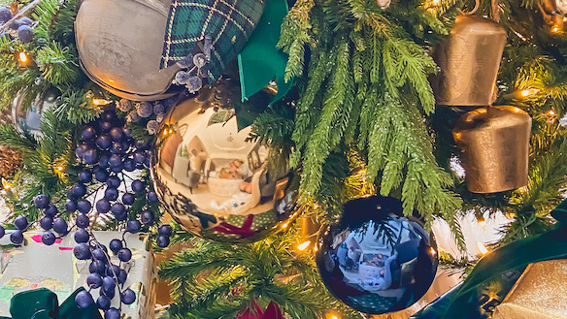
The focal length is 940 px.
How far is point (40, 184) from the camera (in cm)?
104.5
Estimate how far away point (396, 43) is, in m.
0.854
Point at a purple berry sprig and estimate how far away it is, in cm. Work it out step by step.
Location: (104, 208)
Edges: (89, 303), (112, 110)
Size in pixels = sqrt((112 - 89)^2 + (303 - 110)^2) = 194 px
True size ≈ 21.5 cm
Depth = focal length * true size / size in pixels = 940 * 21.5 / 194 = 104.2 cm
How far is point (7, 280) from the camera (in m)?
1.082
